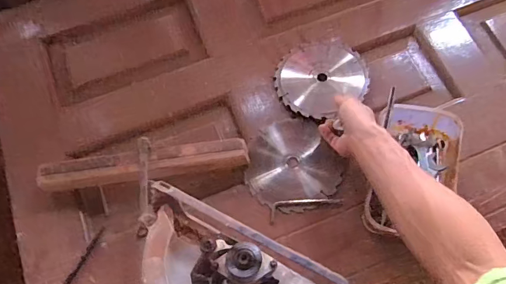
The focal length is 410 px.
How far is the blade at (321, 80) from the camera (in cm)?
73.3
